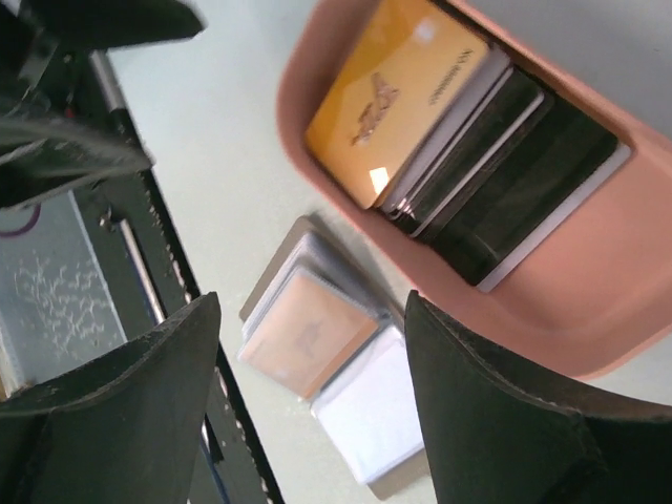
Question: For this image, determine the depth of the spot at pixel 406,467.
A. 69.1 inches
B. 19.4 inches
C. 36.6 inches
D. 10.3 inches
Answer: D

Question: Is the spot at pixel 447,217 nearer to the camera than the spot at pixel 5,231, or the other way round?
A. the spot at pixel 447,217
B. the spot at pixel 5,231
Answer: A

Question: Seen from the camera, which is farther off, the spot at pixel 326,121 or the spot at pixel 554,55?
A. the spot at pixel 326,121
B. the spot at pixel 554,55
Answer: A

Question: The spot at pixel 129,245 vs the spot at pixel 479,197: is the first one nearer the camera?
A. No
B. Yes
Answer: A

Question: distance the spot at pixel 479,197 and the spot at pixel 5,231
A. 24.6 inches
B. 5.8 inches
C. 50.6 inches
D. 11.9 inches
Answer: A

